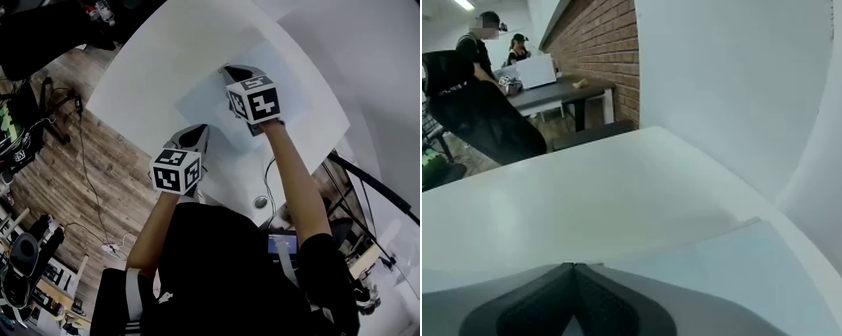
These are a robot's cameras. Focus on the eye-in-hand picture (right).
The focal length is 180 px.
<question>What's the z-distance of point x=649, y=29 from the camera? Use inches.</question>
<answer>I'd say 14.4 inches.</answer>
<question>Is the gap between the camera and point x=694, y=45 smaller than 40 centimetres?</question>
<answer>yes</answer>
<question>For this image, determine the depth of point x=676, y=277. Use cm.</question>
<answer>The camera is 15.7 centimetres from point x=676, y=277.</answer>
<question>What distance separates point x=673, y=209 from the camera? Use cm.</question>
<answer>Its depth is about 22.6 centimetres.</answer>
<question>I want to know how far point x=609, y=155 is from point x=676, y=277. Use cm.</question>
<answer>roughly 23.2 centimetres</answer>
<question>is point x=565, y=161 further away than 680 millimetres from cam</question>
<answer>no</answer>
